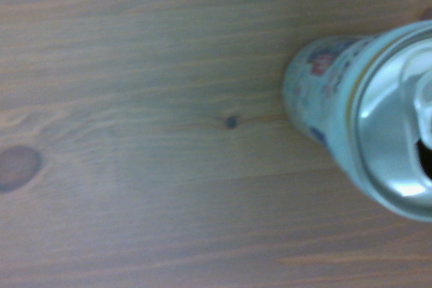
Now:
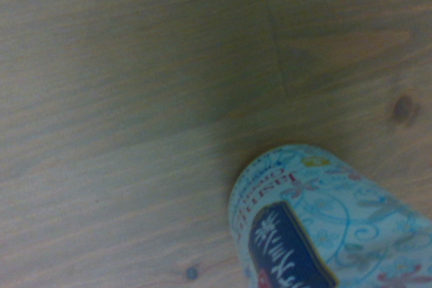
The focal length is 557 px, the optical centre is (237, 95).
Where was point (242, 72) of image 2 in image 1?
out of view
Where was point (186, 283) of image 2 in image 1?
[225, 130]
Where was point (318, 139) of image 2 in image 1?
[354, 31]
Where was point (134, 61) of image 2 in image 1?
out of view
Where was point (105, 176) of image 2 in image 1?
[181, 27]
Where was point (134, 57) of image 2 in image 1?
out of view
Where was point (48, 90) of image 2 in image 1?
out of view
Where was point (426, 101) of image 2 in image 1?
out of view
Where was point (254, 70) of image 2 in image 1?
out of view
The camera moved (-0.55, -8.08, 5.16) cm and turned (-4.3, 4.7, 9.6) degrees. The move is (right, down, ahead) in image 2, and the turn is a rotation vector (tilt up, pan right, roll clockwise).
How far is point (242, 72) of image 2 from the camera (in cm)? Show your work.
Match in image 1: out of view, so can't triangulate
Depth by eye: about 22.7 cm
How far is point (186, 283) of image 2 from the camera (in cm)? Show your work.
Match in image 1: (225, 130)
Lens distortion: small
Without the rotation = (225, 130) rotated by (4.3, -4.7, -9.6) degrees = (182, 94)
Shift in y = 94 - 283 = -189 px
Pixels from centre = 94 - 95 = -1 px
Depth = (focal length * move down - pixels from centre * move ahead) / shift = (557 * (-8.08) - (-1) * 5.16) / (-189) = (-4500.56 - (-5.16)) / (-189) = -4495.4 / (-189) = 23.8 cm
